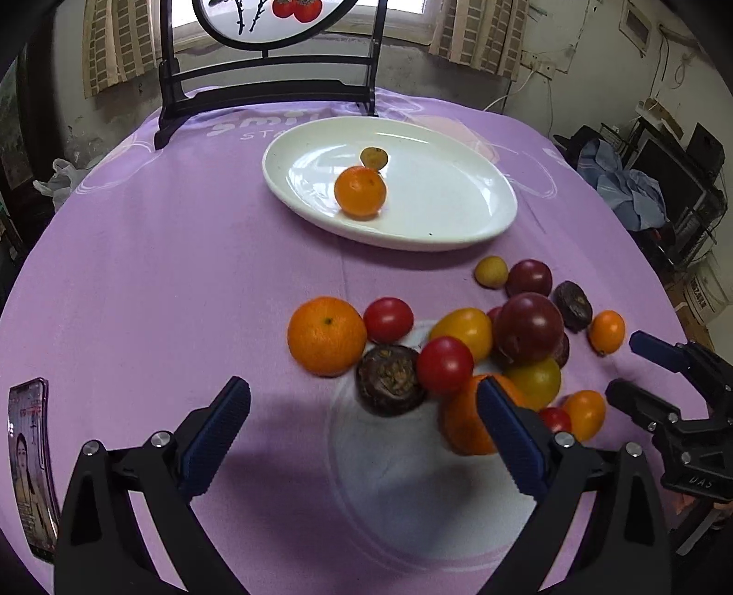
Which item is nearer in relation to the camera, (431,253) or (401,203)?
(431,253)

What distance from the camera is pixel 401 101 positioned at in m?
0.456

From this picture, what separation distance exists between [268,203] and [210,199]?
62 millimetres

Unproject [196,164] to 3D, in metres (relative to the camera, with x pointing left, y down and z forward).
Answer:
(0.205, -0.163, 0.273)

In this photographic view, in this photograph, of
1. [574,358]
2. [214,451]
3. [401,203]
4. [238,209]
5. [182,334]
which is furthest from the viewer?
[401,203]

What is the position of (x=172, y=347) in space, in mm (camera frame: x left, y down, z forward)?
(126, 32, 152)

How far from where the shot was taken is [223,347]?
0.522ft

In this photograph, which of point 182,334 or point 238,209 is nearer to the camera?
point 182,334

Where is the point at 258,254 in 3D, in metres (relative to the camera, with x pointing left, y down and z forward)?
(0.082, -0.033, 0.205)

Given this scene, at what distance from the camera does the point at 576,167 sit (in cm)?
80.8

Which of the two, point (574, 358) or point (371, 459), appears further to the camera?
point (574, 358)

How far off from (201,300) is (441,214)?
21.7 cm

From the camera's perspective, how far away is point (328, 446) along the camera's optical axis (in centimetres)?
13.6

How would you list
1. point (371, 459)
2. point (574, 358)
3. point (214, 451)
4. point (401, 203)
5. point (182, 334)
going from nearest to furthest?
point (214, 451)
point (371, 459)
point (182, 334)
point (574, 358)
point (401, 203)

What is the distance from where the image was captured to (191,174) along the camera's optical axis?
260 millimetres

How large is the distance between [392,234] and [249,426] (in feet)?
0.474

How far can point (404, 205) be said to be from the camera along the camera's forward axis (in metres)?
0.254

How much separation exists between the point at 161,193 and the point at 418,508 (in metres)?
0.358

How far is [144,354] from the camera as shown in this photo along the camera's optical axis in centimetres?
14.5

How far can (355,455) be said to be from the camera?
135mm

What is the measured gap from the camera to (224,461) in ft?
0.397

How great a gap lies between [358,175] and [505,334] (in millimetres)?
158

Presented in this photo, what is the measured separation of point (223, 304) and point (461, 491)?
190mm
